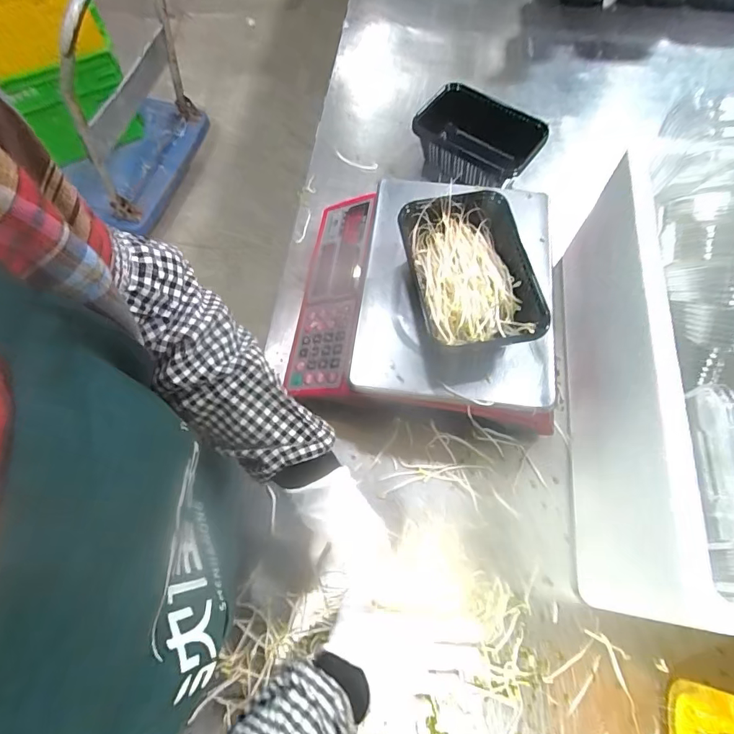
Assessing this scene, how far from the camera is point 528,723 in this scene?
1.522 feet

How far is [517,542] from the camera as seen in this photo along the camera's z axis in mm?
536

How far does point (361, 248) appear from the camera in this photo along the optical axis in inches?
24.26

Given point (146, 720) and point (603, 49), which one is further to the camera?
point (603, 49)

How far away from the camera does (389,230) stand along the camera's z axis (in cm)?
56.2

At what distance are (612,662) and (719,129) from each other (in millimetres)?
529

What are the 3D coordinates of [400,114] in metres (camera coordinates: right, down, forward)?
(0.060, -0.451, 0.820)

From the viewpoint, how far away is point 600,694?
1.554ft

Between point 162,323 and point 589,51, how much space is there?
37.33 inches

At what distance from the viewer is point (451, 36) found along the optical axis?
858 millimetres

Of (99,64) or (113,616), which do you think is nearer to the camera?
(113,616)

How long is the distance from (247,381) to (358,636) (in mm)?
314

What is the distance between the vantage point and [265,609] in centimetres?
49.8

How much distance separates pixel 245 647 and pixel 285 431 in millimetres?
274

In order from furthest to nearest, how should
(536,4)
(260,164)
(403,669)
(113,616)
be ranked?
(260,164) > (536,4) > (403,669) > (113,616)

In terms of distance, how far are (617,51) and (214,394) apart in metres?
0.974

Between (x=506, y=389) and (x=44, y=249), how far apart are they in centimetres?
41.4

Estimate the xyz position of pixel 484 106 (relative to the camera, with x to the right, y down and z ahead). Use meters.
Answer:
(0.181, -0.403, 0.708)

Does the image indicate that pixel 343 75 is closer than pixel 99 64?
Yes

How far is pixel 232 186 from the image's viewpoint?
1.873 meters

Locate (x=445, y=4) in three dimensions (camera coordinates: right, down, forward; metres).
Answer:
(0.158, -0.732, 0.924)

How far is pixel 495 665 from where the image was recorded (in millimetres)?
479

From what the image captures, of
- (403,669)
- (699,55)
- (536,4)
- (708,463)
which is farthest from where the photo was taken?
(536,4)
